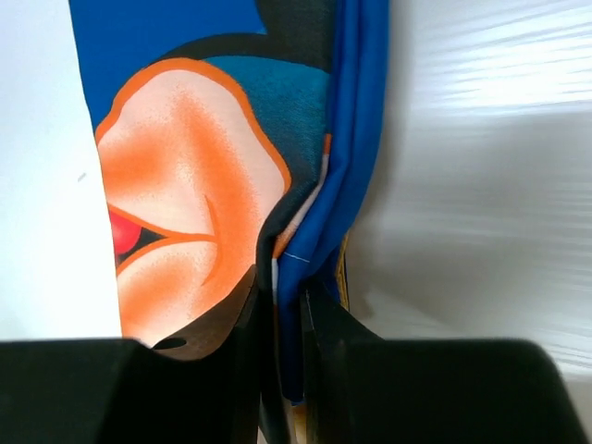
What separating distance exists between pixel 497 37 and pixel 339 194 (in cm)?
6.9

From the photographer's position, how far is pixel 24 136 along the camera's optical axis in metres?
0.280

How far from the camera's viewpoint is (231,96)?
5.40 inches

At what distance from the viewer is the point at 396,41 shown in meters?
0.128

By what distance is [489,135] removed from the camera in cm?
12.0

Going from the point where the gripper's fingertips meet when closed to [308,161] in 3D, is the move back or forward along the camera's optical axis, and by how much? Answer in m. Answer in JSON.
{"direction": "back", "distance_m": 0.024}

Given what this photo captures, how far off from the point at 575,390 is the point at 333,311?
3.80 inches

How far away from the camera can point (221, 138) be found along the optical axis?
5.61 inches

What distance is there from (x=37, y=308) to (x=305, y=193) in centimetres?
33.8

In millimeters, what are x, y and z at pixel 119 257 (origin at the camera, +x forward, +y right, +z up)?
(189, -93, -17)

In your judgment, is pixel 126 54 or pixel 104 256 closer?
pixel 126 54

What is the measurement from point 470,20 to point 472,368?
0.397 ft

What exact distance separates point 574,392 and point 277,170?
0.127 m

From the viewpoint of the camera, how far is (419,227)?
138 millimetres

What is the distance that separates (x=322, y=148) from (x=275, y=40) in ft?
0.136

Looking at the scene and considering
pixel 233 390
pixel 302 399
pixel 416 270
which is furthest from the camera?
pixel 416 270

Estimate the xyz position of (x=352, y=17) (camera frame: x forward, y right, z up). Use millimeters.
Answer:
(115, 17, 66)

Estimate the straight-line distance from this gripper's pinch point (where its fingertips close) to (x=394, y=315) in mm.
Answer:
49

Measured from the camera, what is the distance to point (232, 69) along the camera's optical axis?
0.135 metres

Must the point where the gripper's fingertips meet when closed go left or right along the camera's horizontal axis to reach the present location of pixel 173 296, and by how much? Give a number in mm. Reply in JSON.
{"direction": "left", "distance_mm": 53}

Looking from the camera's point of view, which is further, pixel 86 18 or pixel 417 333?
pixel 86 18

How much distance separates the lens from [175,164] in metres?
0.157

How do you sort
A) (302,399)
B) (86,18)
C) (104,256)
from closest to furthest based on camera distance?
(302,399) → (86,18) → (104,256)

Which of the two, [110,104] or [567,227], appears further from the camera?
[110,104]

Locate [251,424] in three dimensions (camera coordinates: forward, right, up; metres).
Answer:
(0.086, -0.011, -0.048)

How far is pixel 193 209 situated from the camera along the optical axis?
0.156 metres

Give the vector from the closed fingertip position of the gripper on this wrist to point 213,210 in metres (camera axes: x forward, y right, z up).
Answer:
(0.001, -0.030, 0.025)
